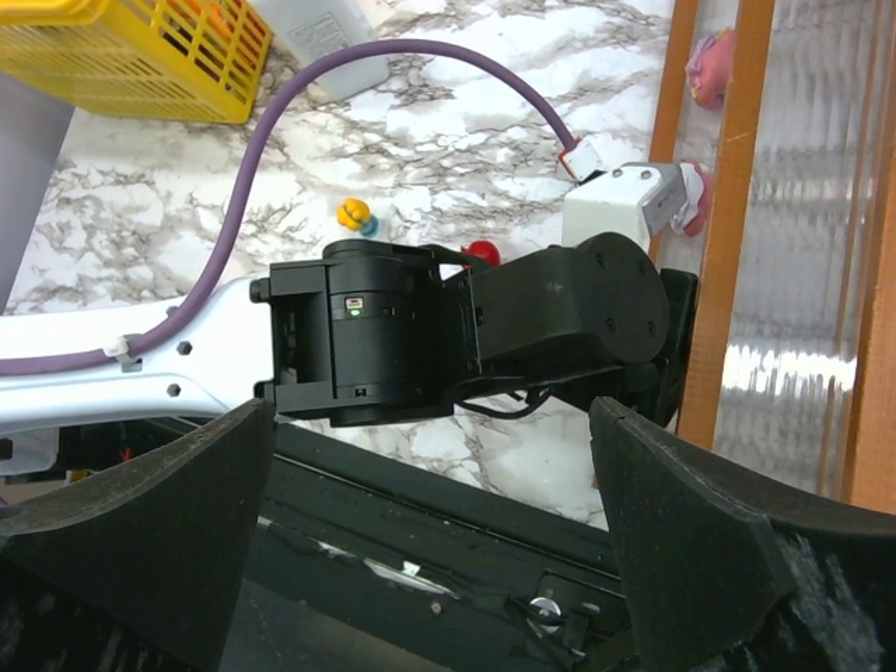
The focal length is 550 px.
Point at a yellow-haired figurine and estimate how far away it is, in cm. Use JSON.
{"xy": [356, 216], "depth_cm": 53.4}
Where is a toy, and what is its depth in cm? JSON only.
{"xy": [710, 62], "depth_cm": 43.3}
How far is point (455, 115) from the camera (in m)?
0.57
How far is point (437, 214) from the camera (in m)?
0.56
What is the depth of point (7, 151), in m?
0.72
